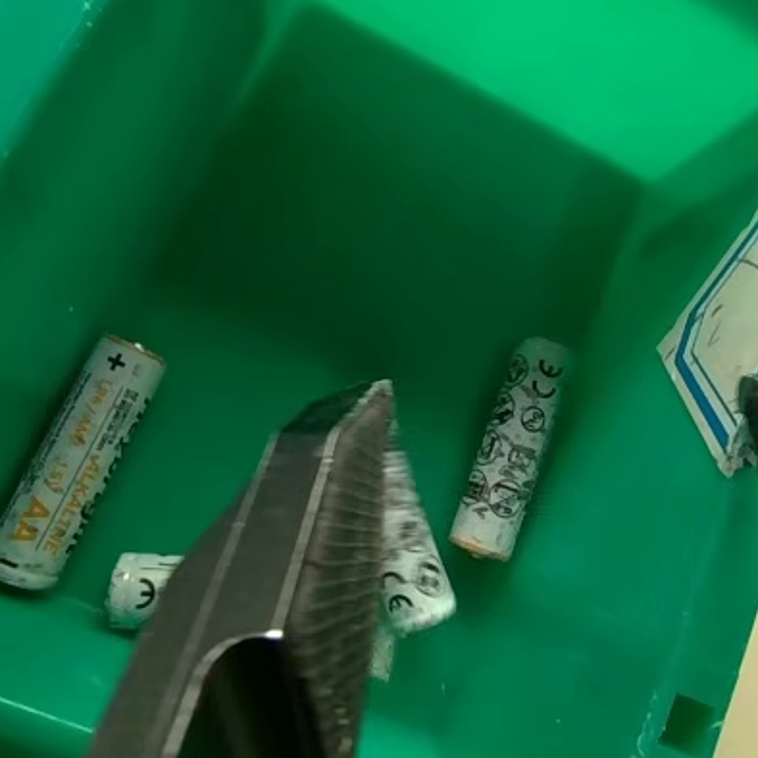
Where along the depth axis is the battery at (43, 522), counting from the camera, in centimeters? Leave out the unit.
14.7
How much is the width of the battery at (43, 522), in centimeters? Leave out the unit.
1.4
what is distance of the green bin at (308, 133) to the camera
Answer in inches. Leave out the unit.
7.6
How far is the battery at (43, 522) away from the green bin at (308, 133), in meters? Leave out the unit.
0.108
